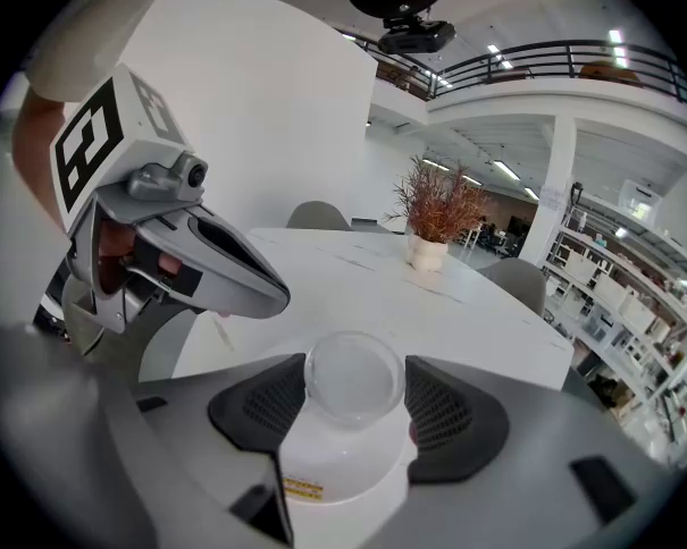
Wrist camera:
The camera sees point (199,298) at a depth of 9.2 centimeters.
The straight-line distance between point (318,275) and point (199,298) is 25.1 centimeters.
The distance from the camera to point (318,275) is 33.9 centimeters.
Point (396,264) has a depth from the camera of 42.6 centimeters.
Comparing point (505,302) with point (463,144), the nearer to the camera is point (505,302).
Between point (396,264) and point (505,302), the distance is 32.2 centimeters.
